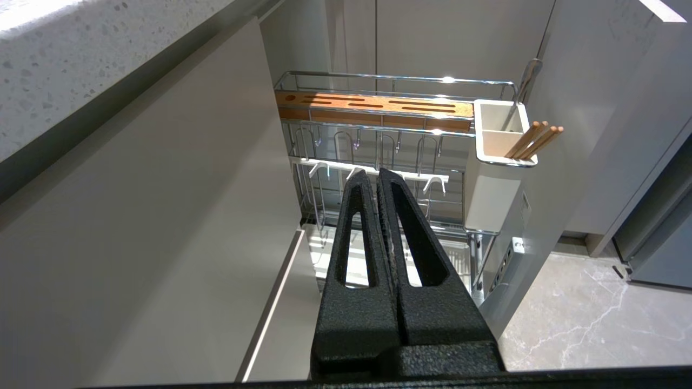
**Question:** What depth does the camera see the caddy located at (499,134) at, in cm?
**Answer:** 51.6cm

**Question:** Judging from the image, how far is the caddy located at (499,134) from the point at (189,361), in cm?
**Answer:** 48.4cm

**Question:** What's the distance to the point at (146,291) from the camera position, in cm?
**Answer:** 25.2cm

**Question:** Find the distance between the point at (557,149) and the camera. In cm, please.
**Answer:** 48.7cm

**Question:** Give the 3D distance separating the point at (168,247) and the point at (146,291). In cm, please.
**Answer:** 3.4cm

**Question:** What's the camera depth reading for the point at (130,242), in cm?
**Answer:** 23.1cm

**Question:** The point at (121,263) is how far from the point at (130,242), in cm?
**Answer:** 1.4cm

